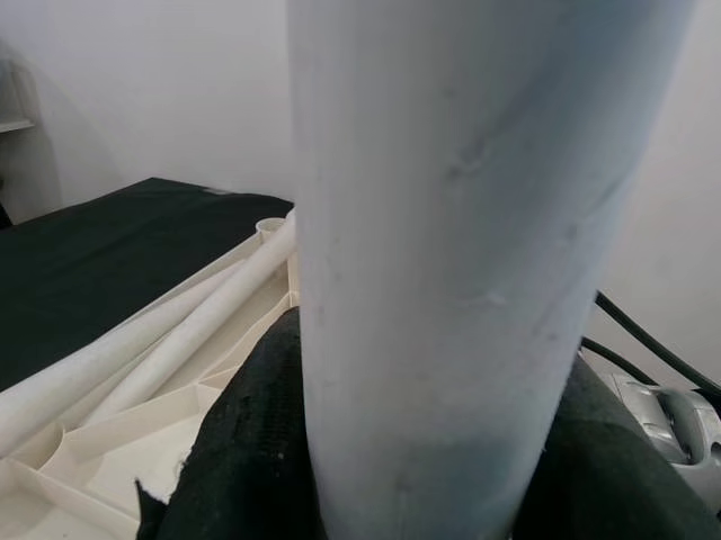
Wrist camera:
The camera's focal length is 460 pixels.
Of point [47, 90] and point [375, 104], the camera is farther from point [47, 90].
The camera's distance to point [131, 434] comes out to 36.1 centimeters.
Comparing the leg located at [461, 259] with point [254, 286], the nearer to the camera is the leg located at [461, 259].
Out of point [643, 387] and point [348, 350], the one further from the camera is point [643, 387].
In camera coordinates, point [128, 88] has a depth of 84.5 centimeters.
